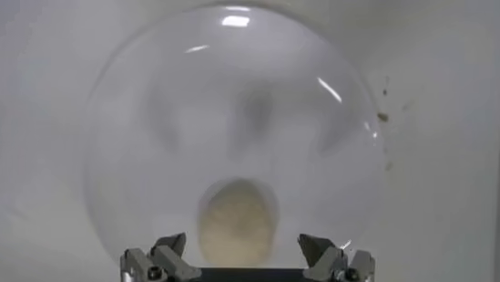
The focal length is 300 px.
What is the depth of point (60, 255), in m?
0.315
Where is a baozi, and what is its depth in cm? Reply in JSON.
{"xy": [237, 220], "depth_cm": 32.3}
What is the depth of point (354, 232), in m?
0.329
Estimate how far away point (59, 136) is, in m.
0.315
